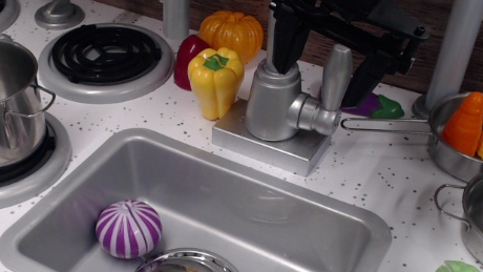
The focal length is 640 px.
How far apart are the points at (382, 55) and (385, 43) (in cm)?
0.9
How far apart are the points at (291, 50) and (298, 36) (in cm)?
1.1
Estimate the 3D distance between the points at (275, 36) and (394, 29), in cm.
8.2
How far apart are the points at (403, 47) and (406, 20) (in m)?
0.017
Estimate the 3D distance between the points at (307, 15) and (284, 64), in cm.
4.0
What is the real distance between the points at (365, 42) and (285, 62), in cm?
6.2
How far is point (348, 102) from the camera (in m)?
0.438
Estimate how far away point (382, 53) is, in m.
0.401
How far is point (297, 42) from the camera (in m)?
0.452
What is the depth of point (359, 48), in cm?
41.8
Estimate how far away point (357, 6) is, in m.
0.394
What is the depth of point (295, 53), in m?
0.462
